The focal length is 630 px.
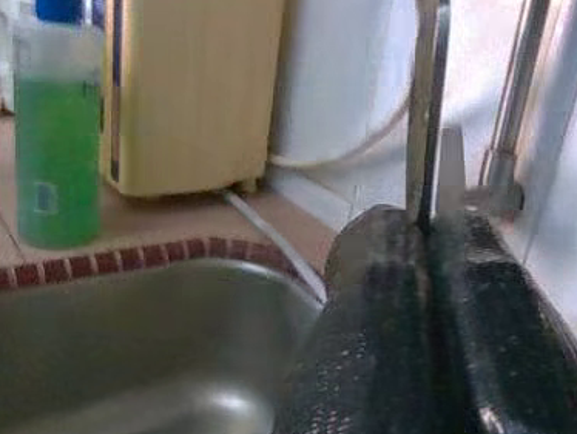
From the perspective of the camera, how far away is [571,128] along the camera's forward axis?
0.40 metres

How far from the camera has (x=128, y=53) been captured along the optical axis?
52.2 cm

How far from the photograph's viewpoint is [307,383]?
0.207 ft

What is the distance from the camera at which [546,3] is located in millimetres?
374

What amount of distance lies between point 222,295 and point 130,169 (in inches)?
5.36

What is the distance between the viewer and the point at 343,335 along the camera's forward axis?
0.215 ft

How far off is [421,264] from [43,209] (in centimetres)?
47.1

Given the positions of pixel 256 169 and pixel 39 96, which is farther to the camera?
pixel 256 169

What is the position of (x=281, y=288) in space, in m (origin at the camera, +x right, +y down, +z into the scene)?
(-0.005, 0.059, 0.531)

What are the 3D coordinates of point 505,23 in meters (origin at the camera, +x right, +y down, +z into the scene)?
(0.155, -0.139, 0.427)

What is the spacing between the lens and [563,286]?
41.2cm

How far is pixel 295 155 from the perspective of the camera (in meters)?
0.65

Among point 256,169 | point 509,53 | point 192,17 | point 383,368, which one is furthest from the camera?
point 256,169

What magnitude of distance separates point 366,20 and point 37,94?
10.75 inches

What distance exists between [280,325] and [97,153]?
0.660 ft

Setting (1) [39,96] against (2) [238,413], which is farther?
(2) [238,413]

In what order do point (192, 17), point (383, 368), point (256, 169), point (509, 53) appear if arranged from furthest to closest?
point (256, 169) → point (192, 17) → point (509, 53) → point (383, 368)

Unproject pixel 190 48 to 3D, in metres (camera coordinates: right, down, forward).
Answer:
(-0.084, -0.147, 0.552)

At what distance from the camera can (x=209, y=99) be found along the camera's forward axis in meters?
0.58

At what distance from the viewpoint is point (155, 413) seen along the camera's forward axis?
0.56m

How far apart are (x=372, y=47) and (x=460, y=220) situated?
483 millimetres

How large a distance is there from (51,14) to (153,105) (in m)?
0.11

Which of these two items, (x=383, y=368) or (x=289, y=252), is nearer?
(x=383, y=368)
